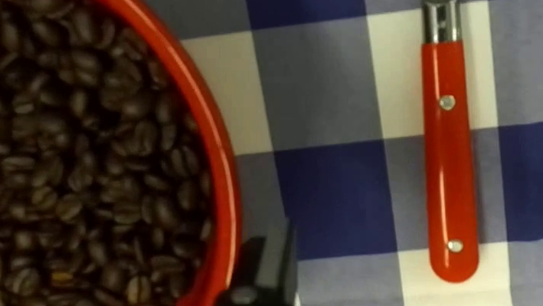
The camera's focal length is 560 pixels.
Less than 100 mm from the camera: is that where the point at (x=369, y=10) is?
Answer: No.
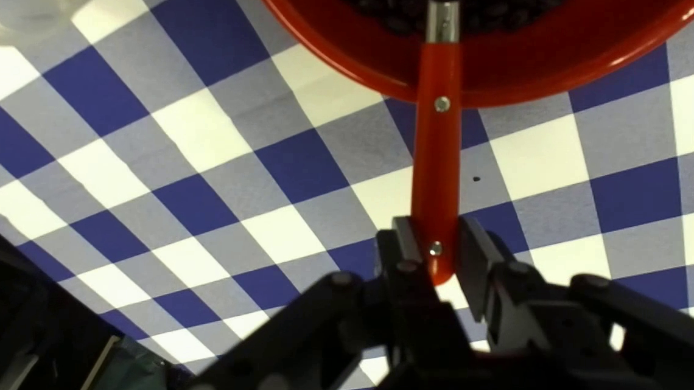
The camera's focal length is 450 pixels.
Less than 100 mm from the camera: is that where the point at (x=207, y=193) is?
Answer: No.
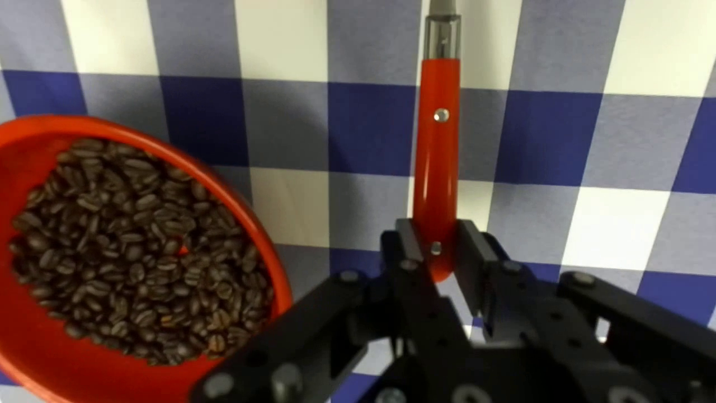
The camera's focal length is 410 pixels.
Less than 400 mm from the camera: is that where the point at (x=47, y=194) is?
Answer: Yes.
